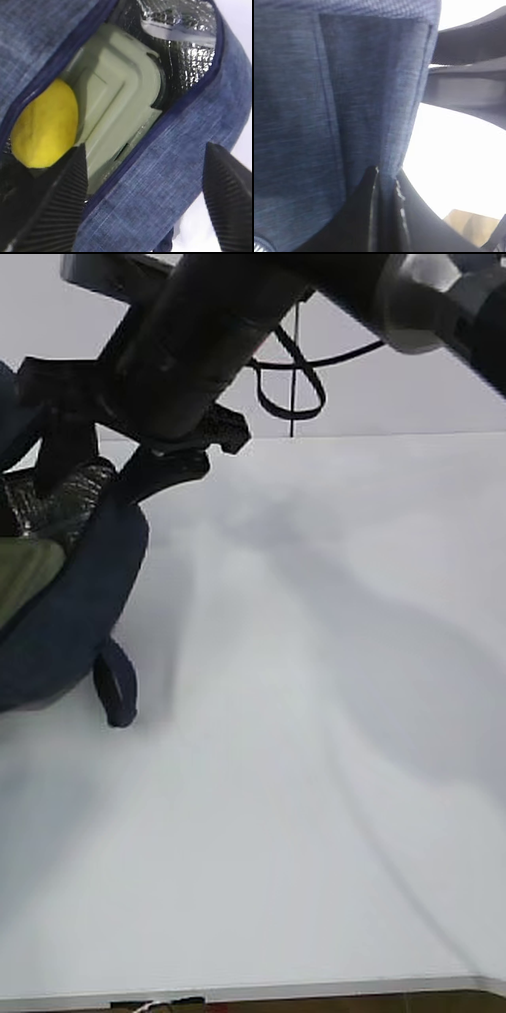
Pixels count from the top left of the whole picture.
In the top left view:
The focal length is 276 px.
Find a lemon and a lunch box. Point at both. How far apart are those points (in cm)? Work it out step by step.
Lemon: at (46, 124), depth ≈ 19.4 cm
Lunch box: at (116, 99), depth ≈ 21.0 cm
Gap in the image plane ≈ 5.0 cm
Depth gap = 21.0 - 19.4 = 1.6 cm
Distance = sqrt(gap in the image plane^2 + depth gap^2) = sqrt(5.0^2 + 1.6^2) = 5.2 cm
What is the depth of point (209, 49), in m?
0.20
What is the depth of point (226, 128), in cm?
15.8
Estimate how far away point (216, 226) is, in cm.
10.5
